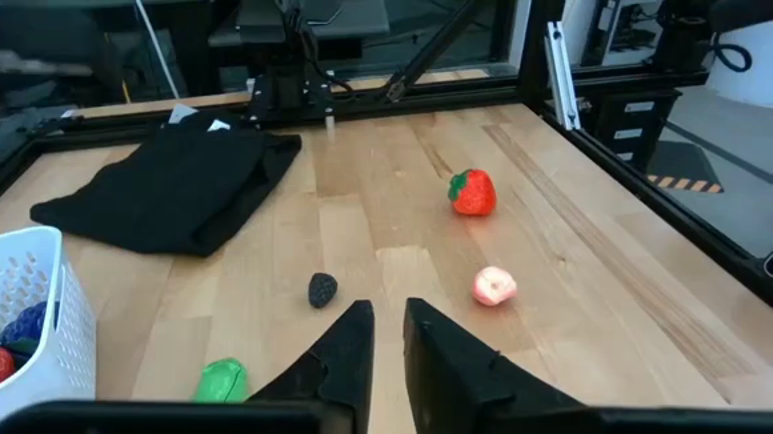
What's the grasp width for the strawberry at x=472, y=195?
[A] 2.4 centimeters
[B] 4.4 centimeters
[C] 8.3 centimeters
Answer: [B] 4.4 centimeters
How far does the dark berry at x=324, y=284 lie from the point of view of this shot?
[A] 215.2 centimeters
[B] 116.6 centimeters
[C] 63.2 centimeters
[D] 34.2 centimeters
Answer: [D] 34.2 centimeters
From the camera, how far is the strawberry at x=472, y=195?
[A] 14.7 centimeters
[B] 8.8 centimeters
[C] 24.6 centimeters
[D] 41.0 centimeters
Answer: [D] 41.0 centimeters
